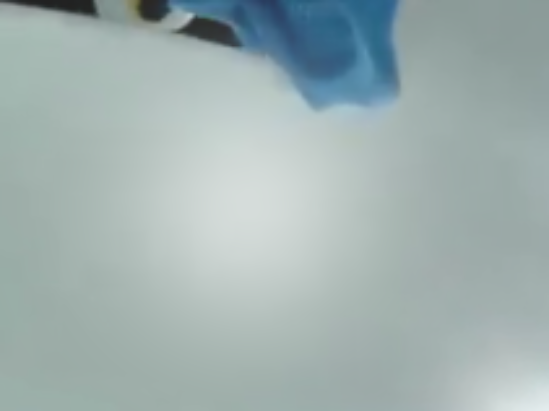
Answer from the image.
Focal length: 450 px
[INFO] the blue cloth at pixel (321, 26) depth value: 4 in.
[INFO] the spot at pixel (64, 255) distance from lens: 6 in.
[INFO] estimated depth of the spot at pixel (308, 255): 7 in.
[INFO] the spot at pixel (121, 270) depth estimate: 7 in.
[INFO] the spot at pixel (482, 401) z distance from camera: 12 in.
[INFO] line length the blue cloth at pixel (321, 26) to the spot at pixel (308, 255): 4 in.
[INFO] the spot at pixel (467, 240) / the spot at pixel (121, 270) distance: 6 in.
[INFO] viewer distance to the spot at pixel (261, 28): 4 in.
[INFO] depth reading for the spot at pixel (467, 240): 8 in.
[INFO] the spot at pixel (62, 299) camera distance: 7 in.
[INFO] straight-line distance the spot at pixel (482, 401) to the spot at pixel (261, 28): 12 in.
